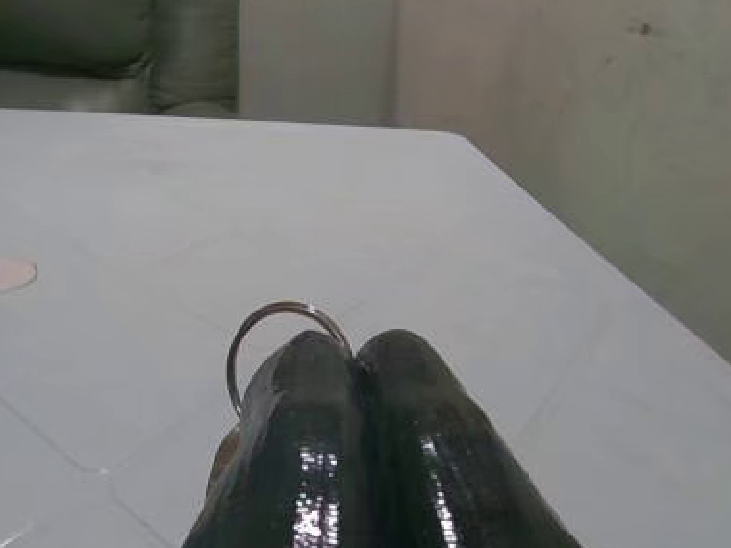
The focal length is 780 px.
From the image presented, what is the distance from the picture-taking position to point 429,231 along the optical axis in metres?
0.543

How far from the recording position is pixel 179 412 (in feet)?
0.990

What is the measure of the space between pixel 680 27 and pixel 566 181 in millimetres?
215

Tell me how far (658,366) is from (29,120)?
67.3cm

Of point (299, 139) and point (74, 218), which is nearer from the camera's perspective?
point (74, 218)

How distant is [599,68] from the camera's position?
93.3 centimetres

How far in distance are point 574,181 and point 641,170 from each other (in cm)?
11.4

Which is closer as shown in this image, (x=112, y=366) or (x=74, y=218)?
(x=112, y=366)

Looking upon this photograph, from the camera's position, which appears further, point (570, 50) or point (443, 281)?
point (570, 50)

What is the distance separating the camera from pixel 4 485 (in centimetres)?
24.6

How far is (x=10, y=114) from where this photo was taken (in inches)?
31.77

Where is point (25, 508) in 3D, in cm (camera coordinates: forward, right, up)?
(23.9, -11.2, -7.7)

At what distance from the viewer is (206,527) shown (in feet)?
0.211

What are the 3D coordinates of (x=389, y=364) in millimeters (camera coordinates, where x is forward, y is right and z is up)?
(88, 2, -10)

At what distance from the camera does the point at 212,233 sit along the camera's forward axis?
48.4 centimetres

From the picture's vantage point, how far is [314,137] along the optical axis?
810 mm

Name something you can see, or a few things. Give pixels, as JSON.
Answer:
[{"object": "small metal ring", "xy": [279, 341]}]

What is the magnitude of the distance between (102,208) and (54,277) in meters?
0.116
